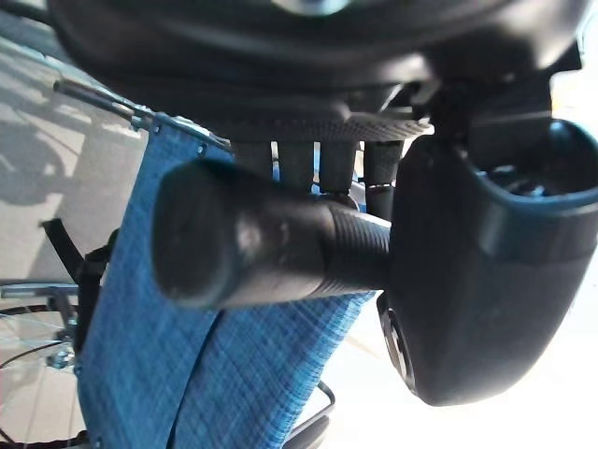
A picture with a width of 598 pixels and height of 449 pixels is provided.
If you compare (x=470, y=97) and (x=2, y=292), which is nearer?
(x=470, y=97)

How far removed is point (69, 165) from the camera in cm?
67.8

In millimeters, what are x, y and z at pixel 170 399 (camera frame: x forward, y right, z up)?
(267, -134, -156)

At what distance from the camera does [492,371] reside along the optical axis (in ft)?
0.238

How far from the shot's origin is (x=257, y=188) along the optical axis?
7.1 cm

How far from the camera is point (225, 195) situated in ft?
0.205

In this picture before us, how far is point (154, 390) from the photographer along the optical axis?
28.7 cm

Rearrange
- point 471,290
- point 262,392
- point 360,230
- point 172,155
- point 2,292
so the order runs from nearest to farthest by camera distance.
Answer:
point 471,290
point 360,230
point 262,392
point 172,155
point 2,292

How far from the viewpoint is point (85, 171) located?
0.704 meters

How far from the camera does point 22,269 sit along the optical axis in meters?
0.680

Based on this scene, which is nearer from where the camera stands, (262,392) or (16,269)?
(262,392)

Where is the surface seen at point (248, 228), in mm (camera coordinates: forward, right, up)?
(62, -14, 1)

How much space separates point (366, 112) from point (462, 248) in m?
0.036

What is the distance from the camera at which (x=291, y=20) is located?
3.8 centimetres

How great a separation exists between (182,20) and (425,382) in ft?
0.323

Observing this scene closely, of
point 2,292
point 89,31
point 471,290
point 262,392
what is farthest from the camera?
point 2,292

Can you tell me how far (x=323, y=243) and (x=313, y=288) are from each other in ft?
0.048

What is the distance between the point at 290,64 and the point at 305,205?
4.1cm

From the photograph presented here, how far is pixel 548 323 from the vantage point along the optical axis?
0.063 m

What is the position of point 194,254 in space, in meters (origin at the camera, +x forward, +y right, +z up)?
(0.063, -0.026, -0.005)

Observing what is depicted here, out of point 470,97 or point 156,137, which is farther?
point 156,137

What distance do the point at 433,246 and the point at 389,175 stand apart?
73mm

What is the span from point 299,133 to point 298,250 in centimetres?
3.2
